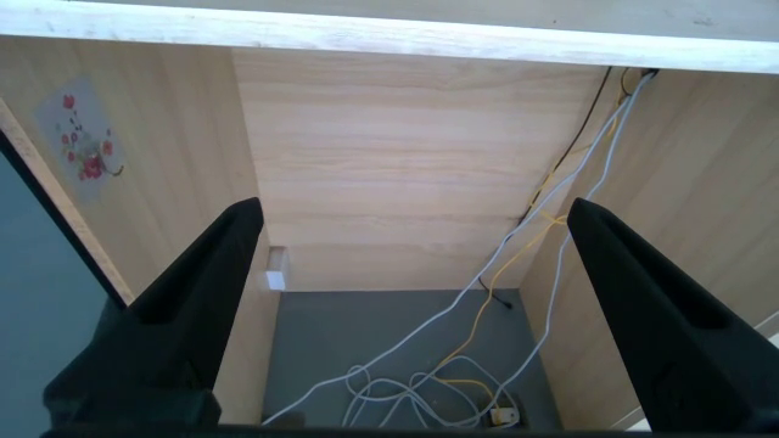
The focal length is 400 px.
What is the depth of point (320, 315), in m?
1.188
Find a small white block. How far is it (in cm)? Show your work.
Position in the image: (276, 271)
Edge pixels: (276, 247), (276, 290)
Apparent span = 290 − 247 = 43 px
Actual span ≈ 11.5 cm
Distance from the camera = focal length × actual span ÷ apparent span = 400 × 11.5 ÷ 43 = 107.0 cm
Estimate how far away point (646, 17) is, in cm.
23.6
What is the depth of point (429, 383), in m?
1.075
